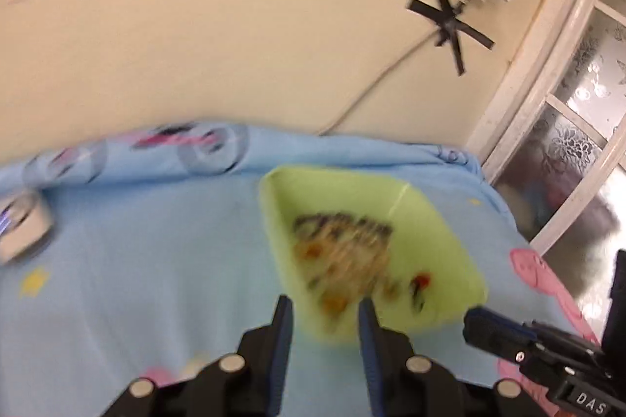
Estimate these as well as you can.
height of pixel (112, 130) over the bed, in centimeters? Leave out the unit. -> 4.3
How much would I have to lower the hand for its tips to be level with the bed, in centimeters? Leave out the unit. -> 8.8
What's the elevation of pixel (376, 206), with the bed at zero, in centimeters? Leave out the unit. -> 1.8
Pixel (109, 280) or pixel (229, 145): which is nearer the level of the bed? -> pixel (109, 280)
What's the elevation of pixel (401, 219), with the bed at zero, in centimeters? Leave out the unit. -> 1.9
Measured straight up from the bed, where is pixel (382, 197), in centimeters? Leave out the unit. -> 3.0
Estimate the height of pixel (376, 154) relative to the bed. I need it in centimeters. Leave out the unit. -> 2.3
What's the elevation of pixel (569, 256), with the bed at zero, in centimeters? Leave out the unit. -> 1.7
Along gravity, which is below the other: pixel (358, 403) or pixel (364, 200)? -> pixel (358, 403)
